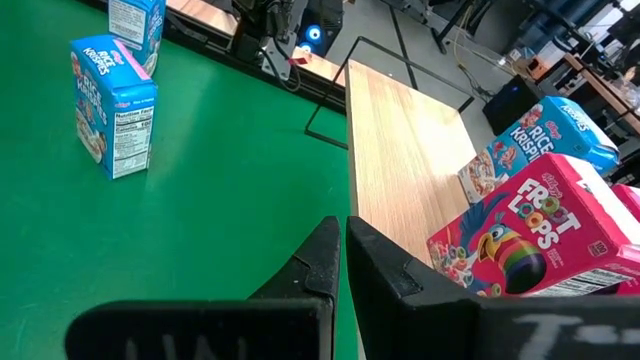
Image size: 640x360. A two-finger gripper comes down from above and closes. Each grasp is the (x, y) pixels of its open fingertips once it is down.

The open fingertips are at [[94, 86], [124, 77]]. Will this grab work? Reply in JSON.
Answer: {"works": false, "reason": "too_narrow"}

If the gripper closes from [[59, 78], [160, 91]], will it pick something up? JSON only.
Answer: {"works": true}

